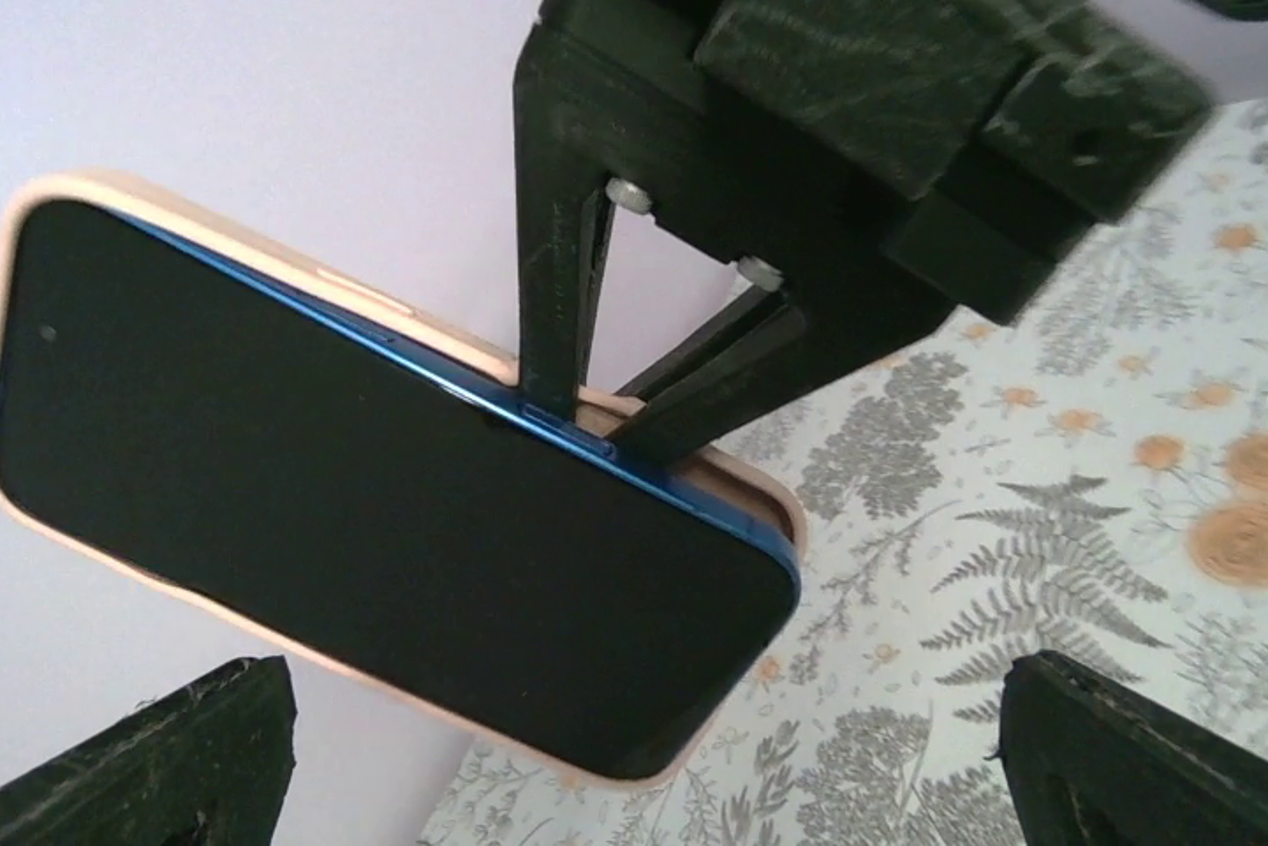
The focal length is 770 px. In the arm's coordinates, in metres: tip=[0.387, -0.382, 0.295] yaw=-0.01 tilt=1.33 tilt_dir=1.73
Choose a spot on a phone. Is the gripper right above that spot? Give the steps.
Phone: pixel (261, 439)
Going straight down, the gripper lands: below the image
Offset right in the image ≈ -0.054 m
Offset up in the image ≈ 0.048 m
Image right, in the arm's axes = (cos(yaw), sin(yaw)) = (cos(-0.01), sin(-0.01)) = (1.000, -0.010)
Image up, in the arm's axes = (-sin(yaw), cos(yaw)) = (0.010, 1.000)
Move = offset right · image right + offset up · image up = -0.054 · (1.000, -0.010) + 0.048 · (0.010, 1.000) = (-0.054, 0.049) m
Target = tip + move = (0.387, -0.382) + (-0.054, 0.049) = (0.333, -0.333) m
Distance to move = √((-0.054)² + 0.049²) = 0.073 m
Lined up (within 0.02 m)? 0.073 ≥ 0.02, so no
